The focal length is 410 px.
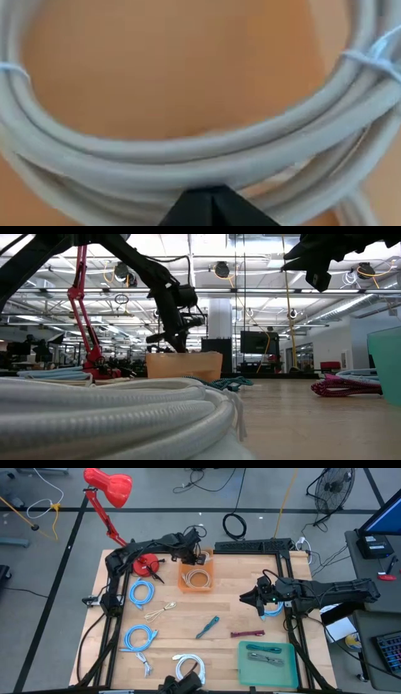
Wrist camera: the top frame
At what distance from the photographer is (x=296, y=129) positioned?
4.26 inches

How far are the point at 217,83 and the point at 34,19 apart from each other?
7.7 cm

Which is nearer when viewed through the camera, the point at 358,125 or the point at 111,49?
the point at 358,125

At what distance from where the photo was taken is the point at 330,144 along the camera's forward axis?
0.347 feet

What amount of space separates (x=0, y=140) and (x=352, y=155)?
0.097 m

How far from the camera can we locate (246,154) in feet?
0.340

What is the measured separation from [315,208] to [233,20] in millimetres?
90

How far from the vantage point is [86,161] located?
101 millimetres

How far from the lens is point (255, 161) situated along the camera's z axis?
10.2 cm

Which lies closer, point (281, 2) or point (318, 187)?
point (318, 187)

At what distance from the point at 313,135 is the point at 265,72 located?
0.079 meters

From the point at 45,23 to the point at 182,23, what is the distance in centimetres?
5.3

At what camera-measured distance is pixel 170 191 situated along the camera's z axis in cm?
10.4

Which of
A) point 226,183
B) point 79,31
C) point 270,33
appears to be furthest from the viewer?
point 270,33

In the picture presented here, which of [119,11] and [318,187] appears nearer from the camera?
[318,187]

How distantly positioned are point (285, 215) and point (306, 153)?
0.019 meters

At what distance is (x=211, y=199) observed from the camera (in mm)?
93

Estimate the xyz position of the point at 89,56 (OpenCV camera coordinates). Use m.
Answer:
(-0.043, -0.021, 0.153)

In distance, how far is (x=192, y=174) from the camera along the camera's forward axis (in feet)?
0.327

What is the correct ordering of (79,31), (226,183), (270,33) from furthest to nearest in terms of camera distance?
(270,33) > (79,31) > (226,183)

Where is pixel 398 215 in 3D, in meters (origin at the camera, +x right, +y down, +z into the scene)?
(0.103, 0.053, 0.216)

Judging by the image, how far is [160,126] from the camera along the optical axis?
0.543 feet

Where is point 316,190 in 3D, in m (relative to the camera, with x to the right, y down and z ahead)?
(0.032, 0.021, 0.113)
